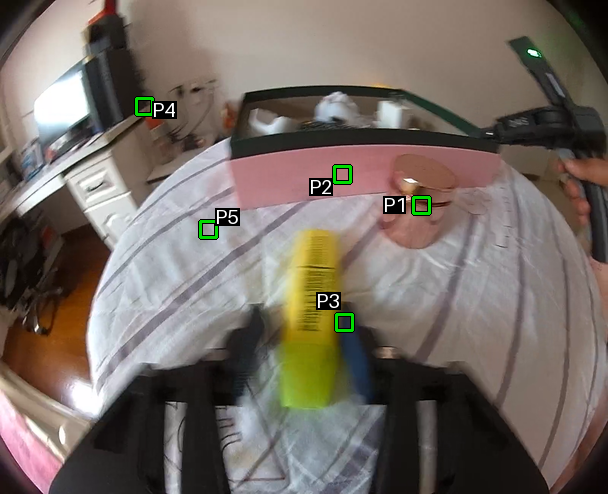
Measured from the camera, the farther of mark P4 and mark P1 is mark P4.
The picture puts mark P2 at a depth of 176 mm.
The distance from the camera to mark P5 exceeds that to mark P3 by 67 mm.
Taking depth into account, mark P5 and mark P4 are 1199 mm apart.
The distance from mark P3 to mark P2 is 119 mm.
